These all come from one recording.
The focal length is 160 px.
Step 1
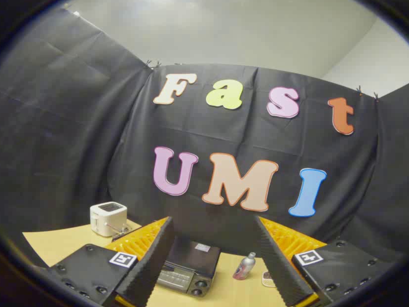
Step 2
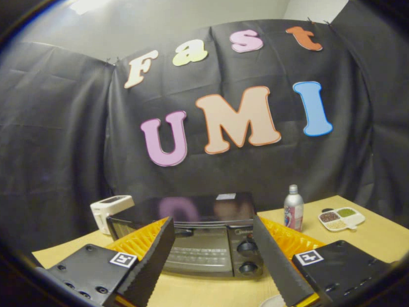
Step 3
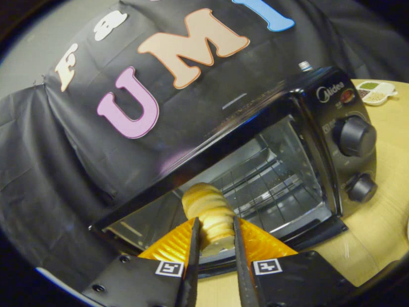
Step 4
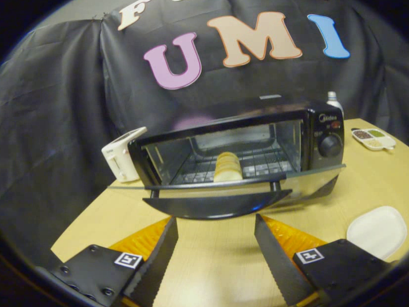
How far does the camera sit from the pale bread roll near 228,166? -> around 28.0 centimetres
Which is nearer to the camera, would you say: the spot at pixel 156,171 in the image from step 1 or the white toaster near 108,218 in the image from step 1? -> the white toaster near 108,218 in the image from step 1
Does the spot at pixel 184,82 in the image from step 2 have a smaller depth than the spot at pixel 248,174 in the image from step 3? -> nope
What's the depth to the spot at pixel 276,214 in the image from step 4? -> around 27.3 centimetres
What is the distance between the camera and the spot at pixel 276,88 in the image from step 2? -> around 65.2 centimetres
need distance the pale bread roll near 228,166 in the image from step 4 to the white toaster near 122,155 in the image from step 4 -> around 41.3 centimetres
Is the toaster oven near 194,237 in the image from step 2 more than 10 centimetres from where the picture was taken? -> yep
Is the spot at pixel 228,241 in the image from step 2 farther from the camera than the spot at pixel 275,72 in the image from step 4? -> nope
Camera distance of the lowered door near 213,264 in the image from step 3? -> around 18.8 centimetres
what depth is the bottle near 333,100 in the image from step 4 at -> around 32.9 centimetres
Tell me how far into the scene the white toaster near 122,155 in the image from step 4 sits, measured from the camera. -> around 52.1 centimetres
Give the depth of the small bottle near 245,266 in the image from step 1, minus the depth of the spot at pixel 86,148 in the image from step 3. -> -25.5 centimetres
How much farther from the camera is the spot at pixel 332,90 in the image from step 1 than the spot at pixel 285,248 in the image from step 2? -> 61.3 centimetres
